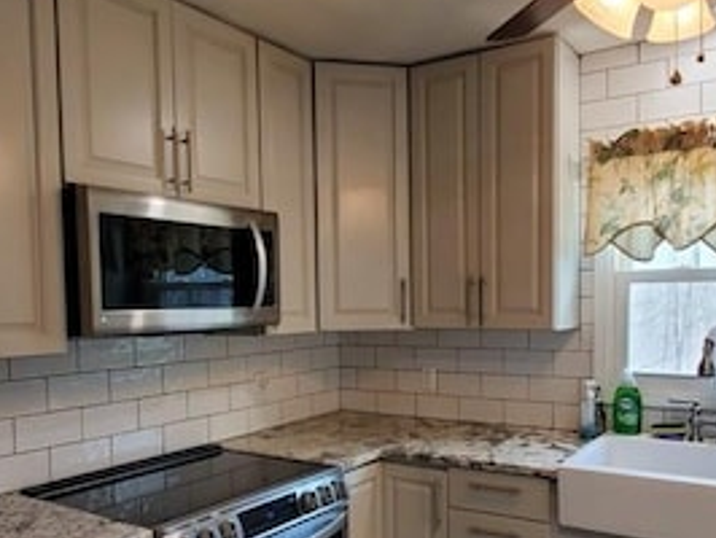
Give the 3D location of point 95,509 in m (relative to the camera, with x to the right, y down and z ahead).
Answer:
(-0.69, 0.65, 1.84)

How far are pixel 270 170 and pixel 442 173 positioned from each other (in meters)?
0.68

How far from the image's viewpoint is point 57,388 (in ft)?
7.08

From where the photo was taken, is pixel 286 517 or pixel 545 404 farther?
pixel 545 404

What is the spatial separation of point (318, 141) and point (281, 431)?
3.86 ft

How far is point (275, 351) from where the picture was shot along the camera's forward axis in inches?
117

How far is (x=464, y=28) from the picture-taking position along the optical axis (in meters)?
2.51

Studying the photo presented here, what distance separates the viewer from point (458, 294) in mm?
2717

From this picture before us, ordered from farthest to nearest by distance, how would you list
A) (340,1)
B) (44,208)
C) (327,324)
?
(327,324), (340,1), (44,208)

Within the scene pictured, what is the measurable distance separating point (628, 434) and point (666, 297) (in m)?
0.54

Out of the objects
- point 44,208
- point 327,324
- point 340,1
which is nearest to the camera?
point 44,208

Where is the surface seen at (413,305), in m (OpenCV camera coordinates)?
(0.23, 0.16, 2.82)

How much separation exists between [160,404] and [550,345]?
1.52 metres

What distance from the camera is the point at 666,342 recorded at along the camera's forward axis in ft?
8.42

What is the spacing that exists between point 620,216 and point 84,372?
6.37 ft

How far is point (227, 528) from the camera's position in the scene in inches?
69.8

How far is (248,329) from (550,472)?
1.08 meters

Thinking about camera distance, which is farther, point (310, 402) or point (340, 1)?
point (310, 402)

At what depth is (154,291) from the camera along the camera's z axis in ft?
6.63

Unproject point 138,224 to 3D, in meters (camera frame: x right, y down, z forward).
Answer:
(-0.60, -0.11, 2.00)

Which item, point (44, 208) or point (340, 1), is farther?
point (340, 1)

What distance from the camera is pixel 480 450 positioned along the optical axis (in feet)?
7.85

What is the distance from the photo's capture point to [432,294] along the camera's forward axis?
278 cm
